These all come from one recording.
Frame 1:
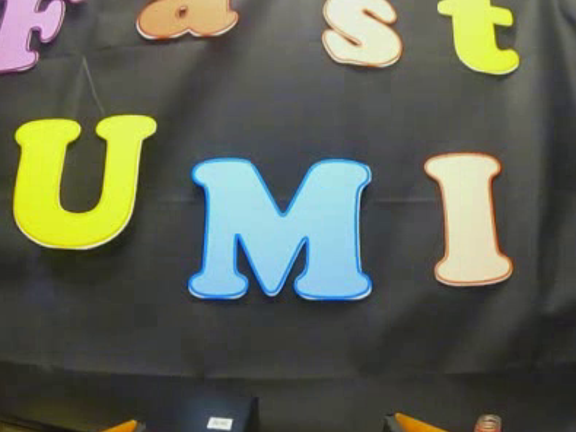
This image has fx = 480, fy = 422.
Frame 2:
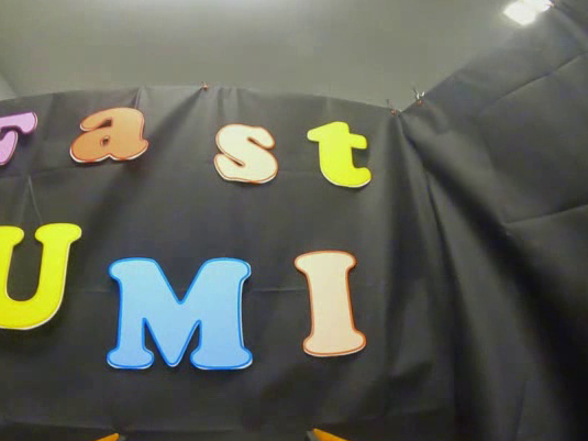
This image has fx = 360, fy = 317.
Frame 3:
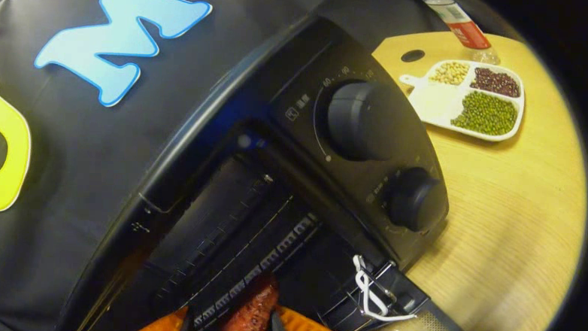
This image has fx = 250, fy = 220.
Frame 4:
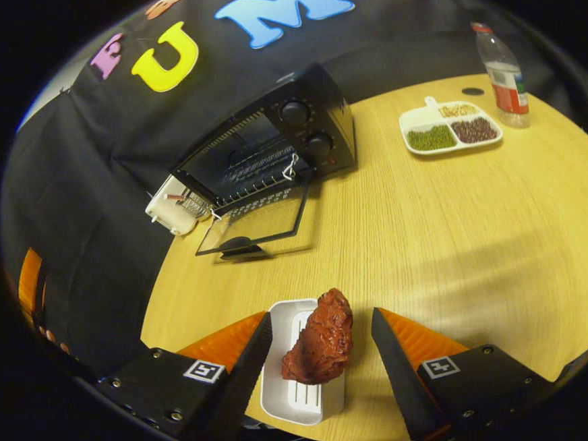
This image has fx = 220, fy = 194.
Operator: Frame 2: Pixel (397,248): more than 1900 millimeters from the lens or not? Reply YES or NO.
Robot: NO
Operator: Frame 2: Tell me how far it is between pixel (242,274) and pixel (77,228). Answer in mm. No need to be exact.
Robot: approx. 423 millimeters
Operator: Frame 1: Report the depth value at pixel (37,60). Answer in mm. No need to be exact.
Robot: approx. 902 millimeters
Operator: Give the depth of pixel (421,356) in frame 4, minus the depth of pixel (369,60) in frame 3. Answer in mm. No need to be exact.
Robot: -34 millimeters
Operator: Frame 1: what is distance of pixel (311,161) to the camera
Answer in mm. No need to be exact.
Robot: approx. 852 millimeters
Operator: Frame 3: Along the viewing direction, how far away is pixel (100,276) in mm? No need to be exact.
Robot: approx. 62 millimeters
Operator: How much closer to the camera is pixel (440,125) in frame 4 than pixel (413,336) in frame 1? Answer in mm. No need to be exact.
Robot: 540 millimeters
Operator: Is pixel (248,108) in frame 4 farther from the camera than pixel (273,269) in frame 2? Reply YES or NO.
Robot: NO
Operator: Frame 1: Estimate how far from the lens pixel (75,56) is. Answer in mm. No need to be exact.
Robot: approx. 907 millimeters
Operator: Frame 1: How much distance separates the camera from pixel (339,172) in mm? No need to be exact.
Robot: approx. 845 millimeters
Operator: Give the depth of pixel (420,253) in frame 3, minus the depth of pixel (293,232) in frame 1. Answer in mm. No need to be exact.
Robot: -653 millimeters
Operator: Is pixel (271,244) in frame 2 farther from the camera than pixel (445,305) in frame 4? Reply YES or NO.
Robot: YES
